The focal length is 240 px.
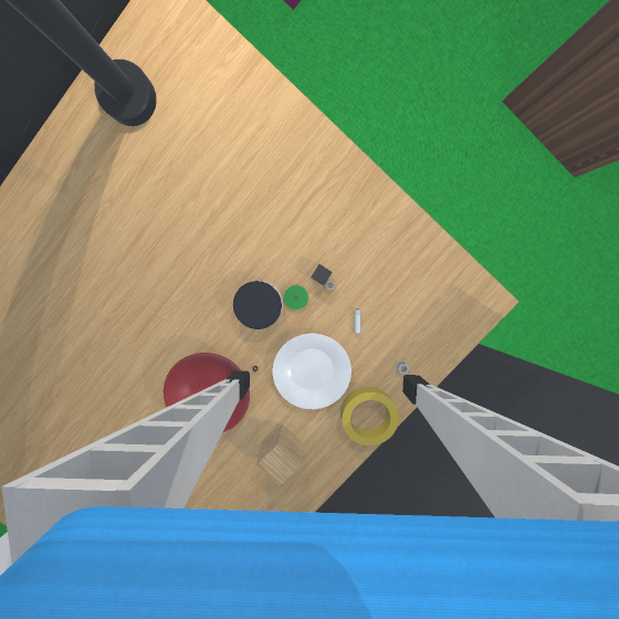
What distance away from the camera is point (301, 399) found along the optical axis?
1.507ft

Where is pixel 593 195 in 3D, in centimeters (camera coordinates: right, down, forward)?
(154.5, -62.3, 131.0)

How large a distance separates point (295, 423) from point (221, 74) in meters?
0.64

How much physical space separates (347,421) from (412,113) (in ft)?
5.07

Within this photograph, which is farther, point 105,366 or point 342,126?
point 342,126

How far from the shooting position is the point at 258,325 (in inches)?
16.51

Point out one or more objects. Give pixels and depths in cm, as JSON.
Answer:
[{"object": "can", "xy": [258, 304], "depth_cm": 41.5}, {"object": "bowl", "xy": [199, 378], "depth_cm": 46.2}, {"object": "plate", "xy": [312, 370], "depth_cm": 46.2}, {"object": "cube", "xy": [321, 274], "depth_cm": 41.8}, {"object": "battery", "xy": [357, 321], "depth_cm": 44.5}, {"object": "nut", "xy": [400, 365], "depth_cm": 45.5}]

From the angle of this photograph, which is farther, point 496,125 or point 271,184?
point 496,125

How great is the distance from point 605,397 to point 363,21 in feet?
5.93

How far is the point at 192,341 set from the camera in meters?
0.46

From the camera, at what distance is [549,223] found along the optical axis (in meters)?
1.33

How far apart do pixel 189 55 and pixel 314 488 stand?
0.82 metres

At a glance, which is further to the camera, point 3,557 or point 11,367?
point 3,557

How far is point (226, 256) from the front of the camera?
44.0cm

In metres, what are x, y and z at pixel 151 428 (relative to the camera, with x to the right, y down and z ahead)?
(-0.053, 0.040, 0.082)

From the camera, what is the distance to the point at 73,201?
42.7cm

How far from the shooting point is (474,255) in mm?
1343

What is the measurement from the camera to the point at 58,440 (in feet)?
1.57
